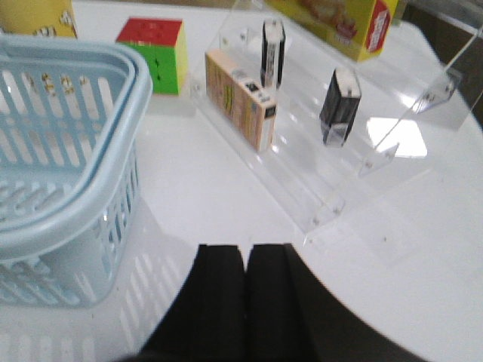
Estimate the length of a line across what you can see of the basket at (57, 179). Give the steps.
Real size ≈ 25.2 cm
Edge pixels: (75, 40), (75, 306)
Size in pixels = 306 − 40 = 266 px
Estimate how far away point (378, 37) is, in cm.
41.5
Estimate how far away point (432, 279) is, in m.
0.409
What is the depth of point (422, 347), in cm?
36.0
